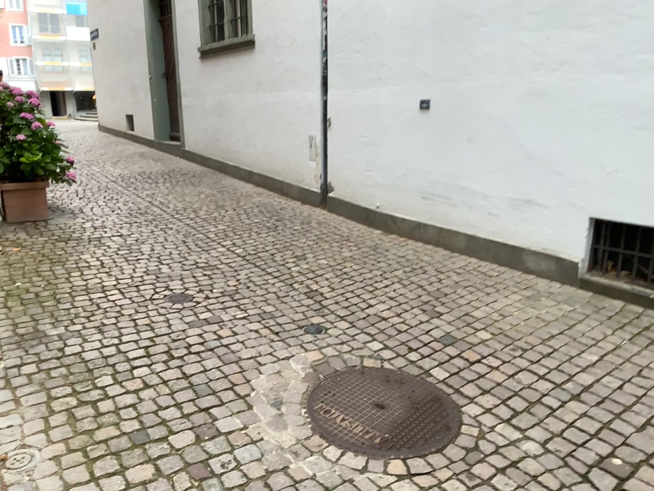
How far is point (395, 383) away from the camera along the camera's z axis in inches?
110

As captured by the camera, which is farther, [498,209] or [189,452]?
[498,209]

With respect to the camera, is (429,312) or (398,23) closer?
(429,312)

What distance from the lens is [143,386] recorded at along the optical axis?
8.62ft

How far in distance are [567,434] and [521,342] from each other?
2.65 ft

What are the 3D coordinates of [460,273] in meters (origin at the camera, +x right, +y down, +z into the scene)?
(1.06, 0.21, 4.16)

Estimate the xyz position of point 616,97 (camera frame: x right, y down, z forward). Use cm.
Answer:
(185, -93, 341)

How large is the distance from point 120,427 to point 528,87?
3379 mm

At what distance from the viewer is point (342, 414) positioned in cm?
252

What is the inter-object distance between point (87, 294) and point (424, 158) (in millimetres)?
2920

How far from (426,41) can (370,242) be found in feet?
5.82

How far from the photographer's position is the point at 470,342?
3176 mm

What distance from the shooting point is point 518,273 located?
13.5 feet

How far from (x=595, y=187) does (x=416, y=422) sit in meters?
2.15

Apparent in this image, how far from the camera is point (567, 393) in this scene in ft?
8.71

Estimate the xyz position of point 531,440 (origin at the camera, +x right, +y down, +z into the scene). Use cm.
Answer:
(91, 84, 236)

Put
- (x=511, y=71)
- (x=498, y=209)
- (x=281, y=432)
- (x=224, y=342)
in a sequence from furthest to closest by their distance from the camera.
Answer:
(x=498, y=209) → (x=511, y=71) → (x=224, y=342) → (x=281, y=432)

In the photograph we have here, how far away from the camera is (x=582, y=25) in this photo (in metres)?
3.52

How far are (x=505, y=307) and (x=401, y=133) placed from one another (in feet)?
6.59

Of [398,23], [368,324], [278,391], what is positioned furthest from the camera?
[398,23]

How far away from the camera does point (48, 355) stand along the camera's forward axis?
286cm

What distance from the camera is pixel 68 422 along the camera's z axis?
7.65 ft

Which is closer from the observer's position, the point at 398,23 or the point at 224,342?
the point at 224,342
